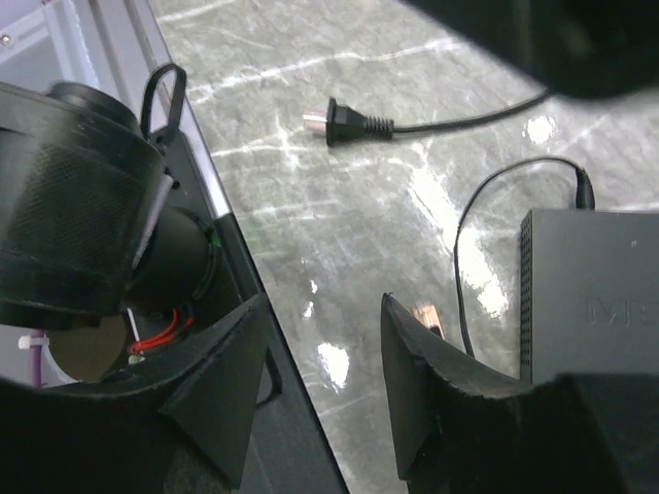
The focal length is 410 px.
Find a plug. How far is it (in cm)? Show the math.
Location: (342, 124)
Edges: (305, 112), (372, 137)
Apparent span = √((372 − 305)² + (137 − 112)²) = 72 px
Real span ≈ 4.5 cm
Distance from the camera = focal length × real span / apparent span = 410 × 4.5 / 72 = 25.6 cm
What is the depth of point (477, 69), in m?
0.26
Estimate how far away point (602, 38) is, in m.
0.24
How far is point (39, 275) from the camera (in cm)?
13.1
